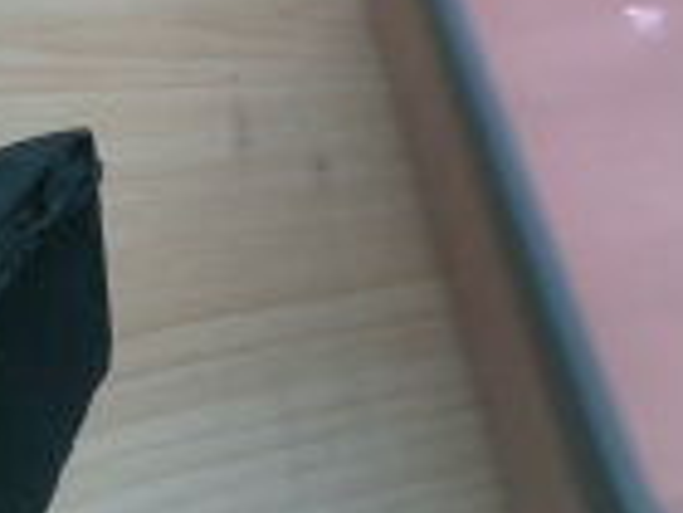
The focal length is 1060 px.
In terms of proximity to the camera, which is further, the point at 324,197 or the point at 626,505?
the point at 324,197

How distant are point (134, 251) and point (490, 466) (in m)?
0.104

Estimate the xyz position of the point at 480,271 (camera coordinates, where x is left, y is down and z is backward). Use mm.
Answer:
(-29, 3, -218)

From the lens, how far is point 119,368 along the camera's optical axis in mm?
258

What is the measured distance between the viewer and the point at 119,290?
270 millimetres

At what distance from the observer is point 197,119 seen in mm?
303

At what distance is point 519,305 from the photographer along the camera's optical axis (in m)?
0.179

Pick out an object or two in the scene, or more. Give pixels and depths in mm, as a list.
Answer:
- basin (563, 354): 165 mm

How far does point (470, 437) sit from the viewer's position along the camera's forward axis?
25.3cm

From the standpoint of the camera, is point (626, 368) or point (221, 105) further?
point (221, 105)

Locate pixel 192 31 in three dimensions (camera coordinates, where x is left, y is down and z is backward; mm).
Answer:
(46, -70, -324)

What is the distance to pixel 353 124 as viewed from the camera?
1.003 feet

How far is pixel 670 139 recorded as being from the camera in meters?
0.304

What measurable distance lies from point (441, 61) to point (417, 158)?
82 millimetres

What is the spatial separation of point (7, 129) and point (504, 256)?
17.1 centimetres

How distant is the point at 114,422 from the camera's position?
0.250 meters

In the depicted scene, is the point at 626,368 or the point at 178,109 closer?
the point at 626,368

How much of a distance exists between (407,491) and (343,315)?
1.87 inches
